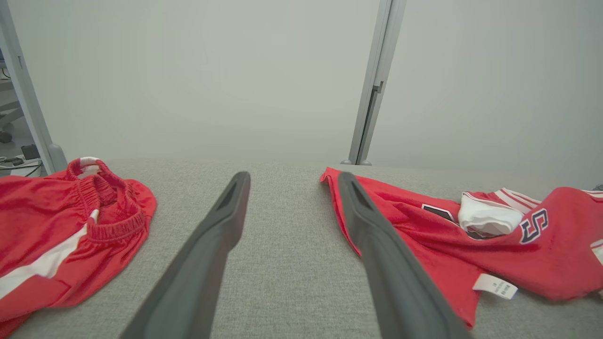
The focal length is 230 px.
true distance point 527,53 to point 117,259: 1040 mm
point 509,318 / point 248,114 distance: 682 mm
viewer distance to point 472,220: 248 mm
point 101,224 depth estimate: 211 mm
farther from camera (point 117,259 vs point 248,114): Point 248,114
